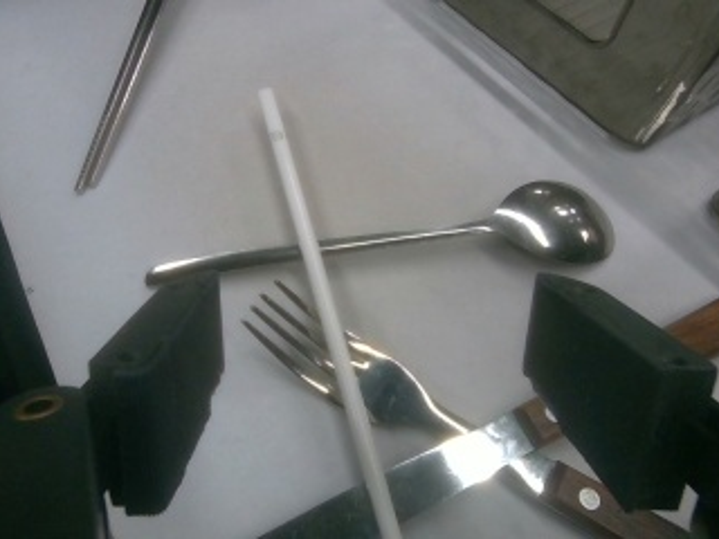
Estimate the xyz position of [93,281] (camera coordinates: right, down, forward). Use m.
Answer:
(-0.103, 0.005, 0.183)

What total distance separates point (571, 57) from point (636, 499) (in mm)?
198

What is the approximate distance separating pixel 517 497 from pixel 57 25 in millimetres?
316

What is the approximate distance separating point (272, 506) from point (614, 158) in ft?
0.642

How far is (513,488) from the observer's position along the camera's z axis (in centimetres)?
15.0

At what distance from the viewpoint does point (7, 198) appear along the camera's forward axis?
20.2 cm

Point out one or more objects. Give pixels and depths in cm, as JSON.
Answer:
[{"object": "shiny steel knife blade", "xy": [439, 461], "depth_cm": 14.8}, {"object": "table", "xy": [439, 111], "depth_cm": 23.1}, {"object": "brown wooden riveted handle", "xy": [717, 322], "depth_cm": 17.0}]

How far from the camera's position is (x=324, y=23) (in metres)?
0.261

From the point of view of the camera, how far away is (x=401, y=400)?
162mm

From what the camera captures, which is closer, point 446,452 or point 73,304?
point 446,452

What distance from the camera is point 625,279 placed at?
0.189 metres

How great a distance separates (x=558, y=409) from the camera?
9.2 cm

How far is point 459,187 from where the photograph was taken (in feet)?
0.686

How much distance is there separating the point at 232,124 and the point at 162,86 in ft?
0.152

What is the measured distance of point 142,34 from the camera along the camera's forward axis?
247 mm

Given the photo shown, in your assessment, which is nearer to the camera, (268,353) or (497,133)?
(268,353)

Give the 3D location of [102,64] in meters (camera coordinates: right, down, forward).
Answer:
(-0.133, -0.107, 0.244)

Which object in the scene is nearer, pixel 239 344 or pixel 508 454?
pixel 508 454
